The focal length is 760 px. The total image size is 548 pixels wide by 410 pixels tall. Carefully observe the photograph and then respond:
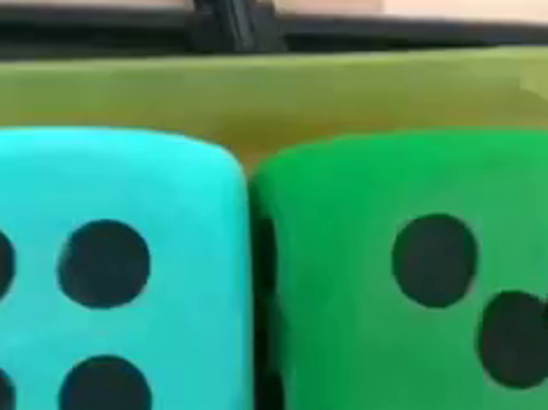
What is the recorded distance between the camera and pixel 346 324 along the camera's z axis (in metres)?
0.140

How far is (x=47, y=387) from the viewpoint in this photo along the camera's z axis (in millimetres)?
139

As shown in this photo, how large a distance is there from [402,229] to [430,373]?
0.026 m

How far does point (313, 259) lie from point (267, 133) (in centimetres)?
4.3

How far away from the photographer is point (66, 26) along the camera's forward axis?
8.32 inches

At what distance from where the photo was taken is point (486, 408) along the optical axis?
0.451ft

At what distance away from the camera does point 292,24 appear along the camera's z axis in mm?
215

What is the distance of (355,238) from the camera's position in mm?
142

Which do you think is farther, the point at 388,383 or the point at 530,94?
the point at 530,94

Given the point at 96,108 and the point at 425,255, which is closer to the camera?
the point at 425,255

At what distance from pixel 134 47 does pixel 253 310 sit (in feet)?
0.328

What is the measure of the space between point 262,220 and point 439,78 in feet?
0.185

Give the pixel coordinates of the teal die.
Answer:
(59,331)

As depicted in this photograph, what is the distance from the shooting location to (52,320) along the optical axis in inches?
5.55

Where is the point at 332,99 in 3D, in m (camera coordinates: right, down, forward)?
(0.013, -0.024, 0.175)

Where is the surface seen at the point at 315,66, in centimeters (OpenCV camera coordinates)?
(0.9, -3.2, 17.4)

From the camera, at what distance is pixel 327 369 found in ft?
0.456
